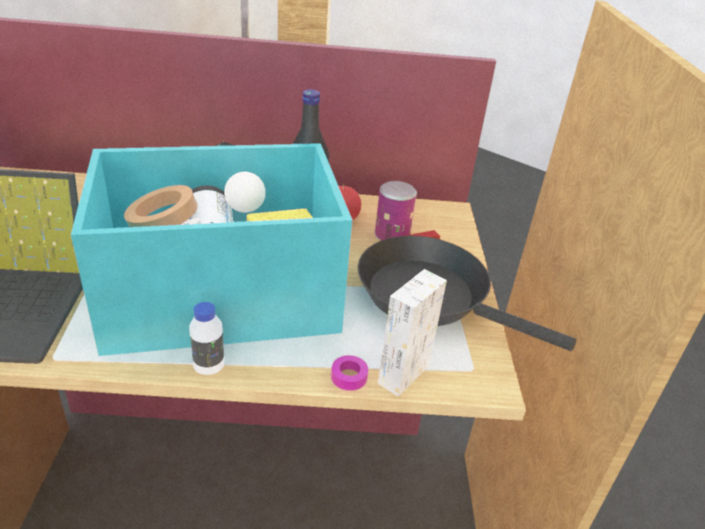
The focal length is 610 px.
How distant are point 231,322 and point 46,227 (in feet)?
1.202

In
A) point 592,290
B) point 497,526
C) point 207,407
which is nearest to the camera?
point 592,290

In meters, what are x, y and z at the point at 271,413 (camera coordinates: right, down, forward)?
(-0.259, 0.479, 1.965)

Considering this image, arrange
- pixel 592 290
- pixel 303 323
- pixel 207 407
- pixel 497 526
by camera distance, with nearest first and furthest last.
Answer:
pixel 303 323
pixel 592 290
pixel 497 526
pixel 207 407

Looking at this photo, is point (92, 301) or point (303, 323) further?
point (303, 323)

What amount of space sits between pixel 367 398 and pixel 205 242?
1.076 ft

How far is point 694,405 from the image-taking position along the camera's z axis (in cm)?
221.8

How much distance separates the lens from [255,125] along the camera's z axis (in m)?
1.396

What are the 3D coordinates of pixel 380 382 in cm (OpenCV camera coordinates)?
(4.2, 17.7, 92.3)

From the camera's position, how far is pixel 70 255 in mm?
1048

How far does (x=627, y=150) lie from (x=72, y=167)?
1.214 m

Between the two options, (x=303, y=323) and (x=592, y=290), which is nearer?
(x=303, y=323)

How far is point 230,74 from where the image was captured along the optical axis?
1.329m

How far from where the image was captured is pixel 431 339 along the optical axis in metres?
0.922

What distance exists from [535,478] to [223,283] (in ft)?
2.702

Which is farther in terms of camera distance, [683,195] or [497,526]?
[497,526]

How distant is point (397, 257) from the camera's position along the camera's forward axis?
3.899ft

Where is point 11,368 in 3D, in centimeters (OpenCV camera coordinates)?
(-50.2, 15.4, 90.1)

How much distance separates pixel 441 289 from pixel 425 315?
0.045 metres

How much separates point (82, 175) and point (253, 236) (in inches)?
28.06

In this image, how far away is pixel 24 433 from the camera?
163.9cm

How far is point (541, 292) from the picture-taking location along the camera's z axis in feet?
4.429

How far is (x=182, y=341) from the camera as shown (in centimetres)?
95.1
